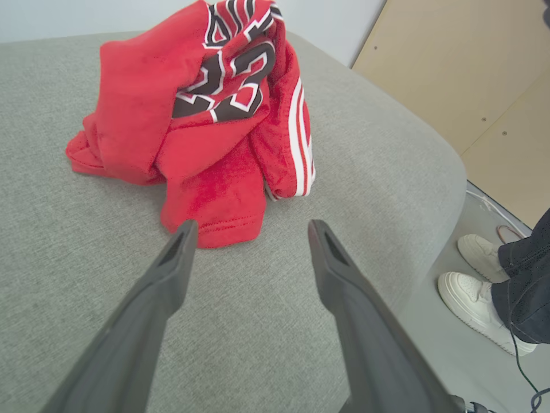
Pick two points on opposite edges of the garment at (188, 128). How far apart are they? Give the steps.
Real span ≈ 17.7 cm
Endpoints: (68, 156), (304, 102)
Span in the image = √((304 - 68)² + (156 - 102)²) = 242 px
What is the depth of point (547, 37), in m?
0.773
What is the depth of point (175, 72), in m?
0.169
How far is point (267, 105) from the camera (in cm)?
20.6
